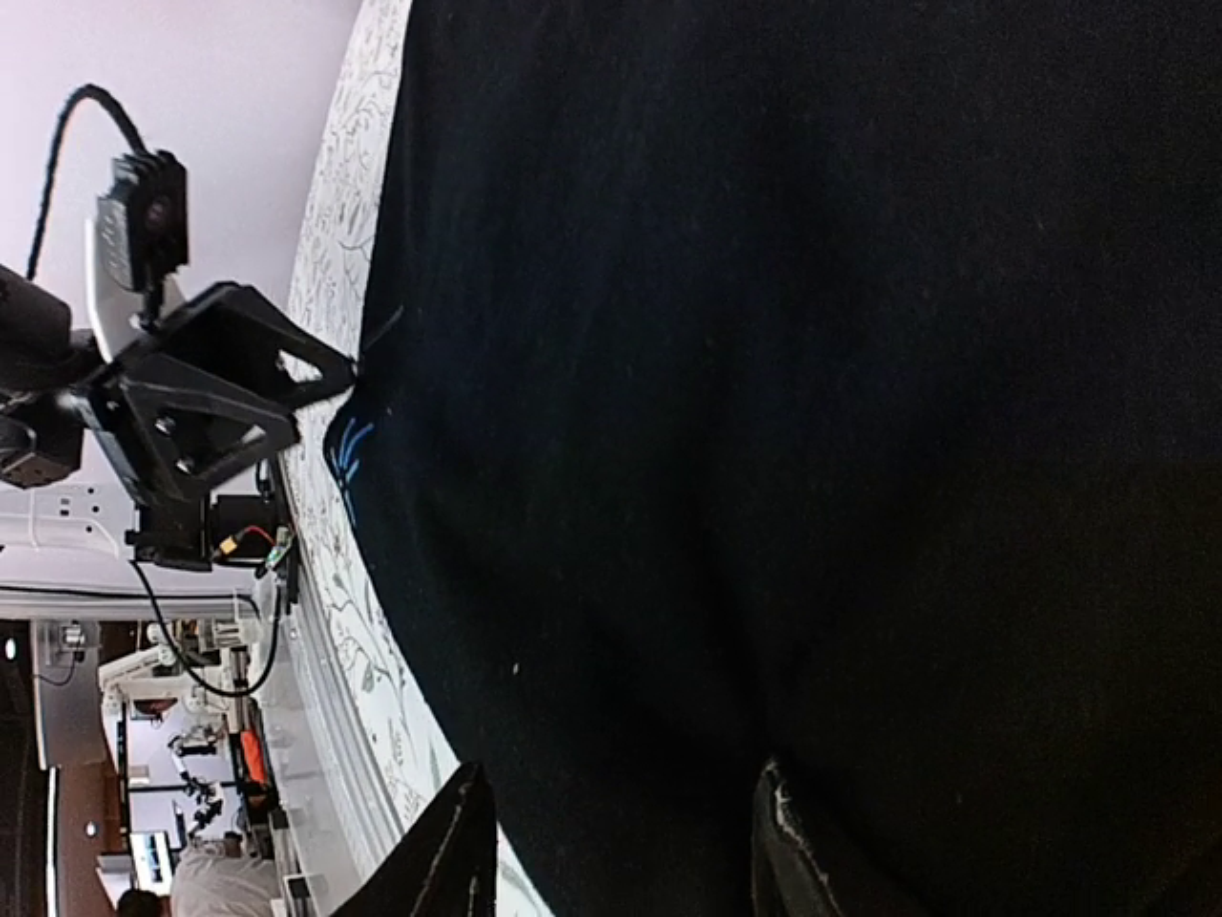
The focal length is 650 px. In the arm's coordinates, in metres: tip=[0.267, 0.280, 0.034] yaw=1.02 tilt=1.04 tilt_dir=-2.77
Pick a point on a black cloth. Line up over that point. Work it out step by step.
Black cloth: at (783, 419)
Spot straight below the gripper: (712, 759)
Gap right in the picture ≈ 0.015 m
Gap up in the picture ≈ 0.058 m
Picture right, in the arm's axes = (cos(yaw), sin(yaw)) = (cos(1.02), sin(1.02)) = (0.523, 0.852)
Picture up, in the arm's axes = (-sin(yaw), cos(yaw)) = (-0.852, 0.523)
Move = gap right × picture right + gap up × picture up = 0.015 × (0.523, 0.852) + 0.058 × (-0.852, 0.523) = (-0.042, 0.043) m
Target = tip + move = (0.267, 0.280) + (-0.042, 0.043) = (0.225, 0.323) m
Length of the move = √((-0.042)² + 0.043²) = 0.060 m
Lined up before moving (within 0.02 m)? 0.060 ≥ 0.02, so no
